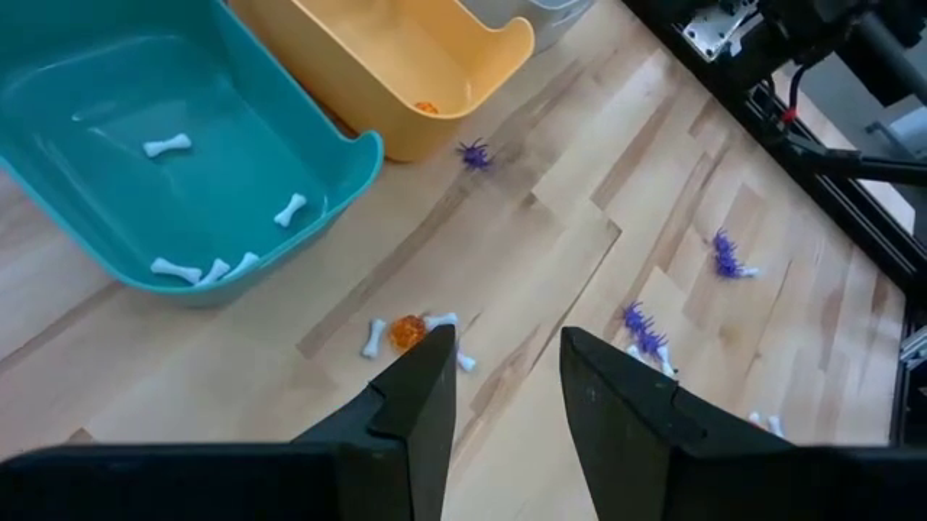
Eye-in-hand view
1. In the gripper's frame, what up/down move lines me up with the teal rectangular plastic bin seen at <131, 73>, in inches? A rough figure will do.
3 inches up
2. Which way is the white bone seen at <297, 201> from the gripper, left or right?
Left
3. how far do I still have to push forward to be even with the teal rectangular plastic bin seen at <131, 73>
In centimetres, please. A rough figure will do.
22 centimetres
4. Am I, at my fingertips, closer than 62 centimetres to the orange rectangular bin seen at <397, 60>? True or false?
True
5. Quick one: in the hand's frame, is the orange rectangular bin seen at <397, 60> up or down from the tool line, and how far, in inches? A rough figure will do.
3 inches up
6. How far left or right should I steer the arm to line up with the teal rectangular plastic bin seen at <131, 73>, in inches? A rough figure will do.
9 inches left
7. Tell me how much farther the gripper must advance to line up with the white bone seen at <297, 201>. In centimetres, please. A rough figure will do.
20 centimetres
